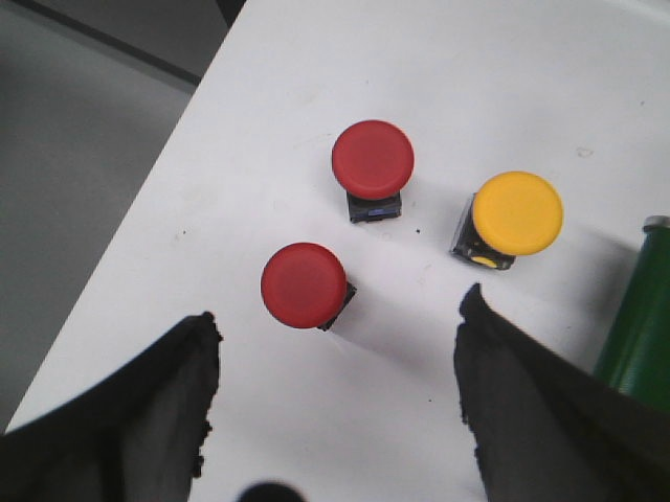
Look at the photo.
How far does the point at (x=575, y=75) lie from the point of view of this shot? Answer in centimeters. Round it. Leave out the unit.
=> 31
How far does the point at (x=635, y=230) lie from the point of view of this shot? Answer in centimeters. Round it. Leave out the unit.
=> 29
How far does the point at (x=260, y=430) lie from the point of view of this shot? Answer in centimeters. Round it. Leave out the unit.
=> 29
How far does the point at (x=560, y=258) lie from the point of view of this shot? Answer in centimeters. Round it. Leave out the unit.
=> 29
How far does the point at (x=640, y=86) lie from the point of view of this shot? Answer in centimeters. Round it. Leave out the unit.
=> 31
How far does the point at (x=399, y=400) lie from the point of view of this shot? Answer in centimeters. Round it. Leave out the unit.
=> 29
